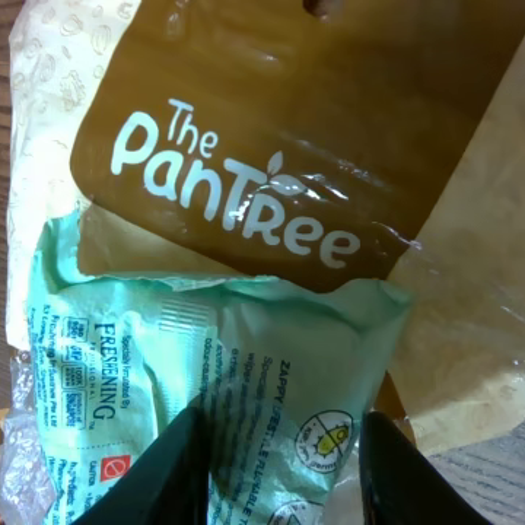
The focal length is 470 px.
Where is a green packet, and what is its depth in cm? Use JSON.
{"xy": [264, 350], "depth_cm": 8.3}
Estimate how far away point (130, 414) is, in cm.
9.1
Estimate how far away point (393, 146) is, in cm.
8.7
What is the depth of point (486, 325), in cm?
9.2
